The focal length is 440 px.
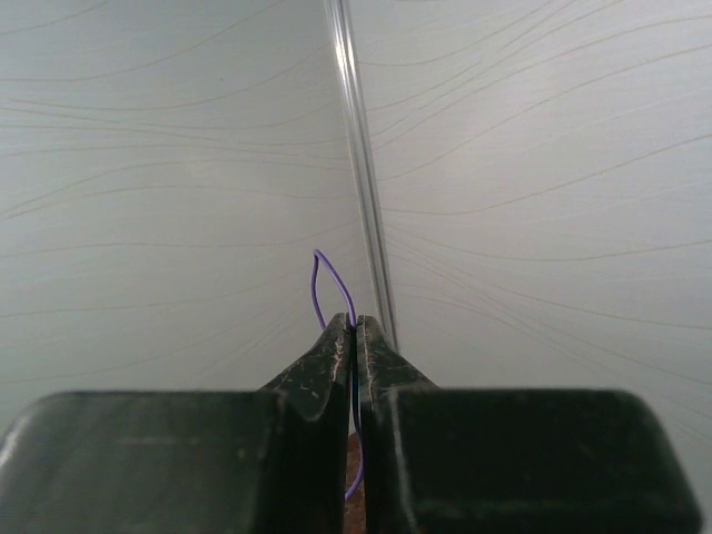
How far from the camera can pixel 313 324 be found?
0.906 m

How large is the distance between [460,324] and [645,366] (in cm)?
33.2

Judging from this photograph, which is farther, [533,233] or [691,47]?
[533,233]

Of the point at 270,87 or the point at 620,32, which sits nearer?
the point at 620,32

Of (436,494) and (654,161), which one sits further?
(654,161)

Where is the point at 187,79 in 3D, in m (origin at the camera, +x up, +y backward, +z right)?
(0.306, -0.694, -0.275)

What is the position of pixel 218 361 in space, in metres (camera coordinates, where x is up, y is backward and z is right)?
(-0.165, -0.789, -0.254)

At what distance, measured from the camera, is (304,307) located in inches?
34.88

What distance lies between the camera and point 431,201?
2.665ft

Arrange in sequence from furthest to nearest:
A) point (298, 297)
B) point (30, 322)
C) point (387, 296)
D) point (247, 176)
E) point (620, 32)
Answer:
point (387, 296) → point (298, 297) → point (247, 176) → point (30, 322) → point (620, 32)

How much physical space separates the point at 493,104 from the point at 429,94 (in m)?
0.125

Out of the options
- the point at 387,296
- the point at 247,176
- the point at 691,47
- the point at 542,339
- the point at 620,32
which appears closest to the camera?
the point at 691,47

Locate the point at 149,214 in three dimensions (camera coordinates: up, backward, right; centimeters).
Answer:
(8.9, -68.9, -33.2)

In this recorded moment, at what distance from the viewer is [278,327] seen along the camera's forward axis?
0.857 meters

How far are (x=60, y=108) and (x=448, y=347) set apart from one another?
2.567 feet

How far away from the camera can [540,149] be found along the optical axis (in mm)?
619

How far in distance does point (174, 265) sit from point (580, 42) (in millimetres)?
667

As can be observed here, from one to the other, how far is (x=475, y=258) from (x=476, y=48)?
1.107 ft

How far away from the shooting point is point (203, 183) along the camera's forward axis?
0.732m

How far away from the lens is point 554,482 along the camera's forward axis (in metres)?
0.031

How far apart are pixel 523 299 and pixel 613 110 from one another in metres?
0.316

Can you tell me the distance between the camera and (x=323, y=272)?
0.910 meters

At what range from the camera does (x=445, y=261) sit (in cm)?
83.6
